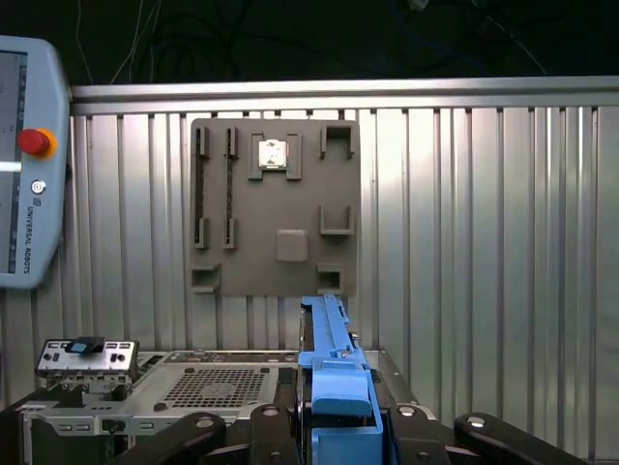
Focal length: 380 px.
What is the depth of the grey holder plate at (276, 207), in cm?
47.3
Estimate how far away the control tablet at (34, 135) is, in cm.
44.7
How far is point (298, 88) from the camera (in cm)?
47.7
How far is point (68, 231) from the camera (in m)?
0.485
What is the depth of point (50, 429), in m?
0.352
